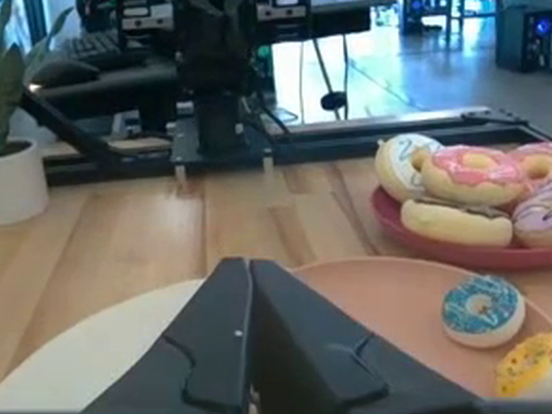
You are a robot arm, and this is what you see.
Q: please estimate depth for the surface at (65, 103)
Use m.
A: about 0.985 metres
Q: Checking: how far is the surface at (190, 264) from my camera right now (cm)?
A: about 52.6 centimetres
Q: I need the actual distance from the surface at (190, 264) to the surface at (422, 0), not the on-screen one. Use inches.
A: about 188.9 inches
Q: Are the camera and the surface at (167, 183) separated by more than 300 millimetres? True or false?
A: true
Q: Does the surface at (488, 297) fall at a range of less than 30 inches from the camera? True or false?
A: true
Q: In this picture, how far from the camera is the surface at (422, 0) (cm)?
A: about 487.8 centimetres
